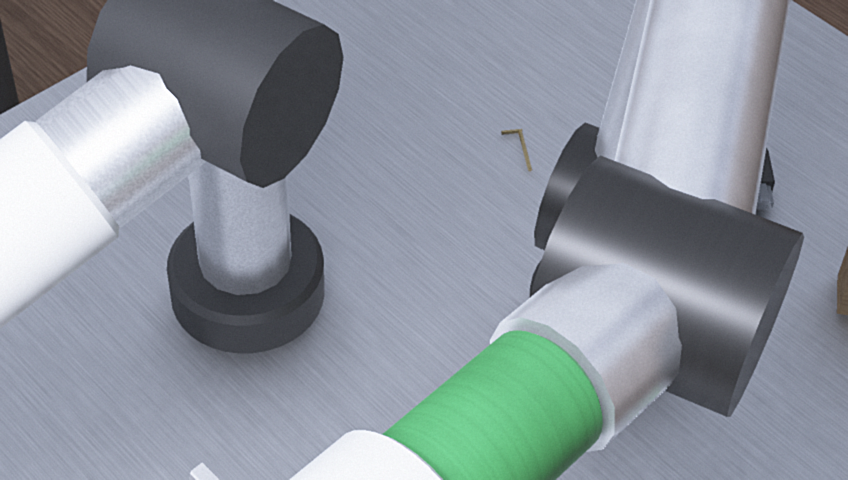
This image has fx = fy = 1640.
The hex key @ (522, 144) sits deeper in the scene than the spot at pixel (224, 180), by 20.4 cm.
From the lens, the spot at pixel (454, 180) is about 106.3 cm away.
The z-distance from the camera to the spot at pixel (365, 342) is 97.6 cm.
The camera sees the spot at pixel (194, 252) at a depth of 97.2 cm.
The estimated depth of the spot at pixel (229, 151) from the camera is 63.5 cm.
Looking through the camera, the spot at pixel (170, 378) is about 95.5 cm away.
The z-distance from the camera to the spot at pixel (133, 198) is 64.3 cm.
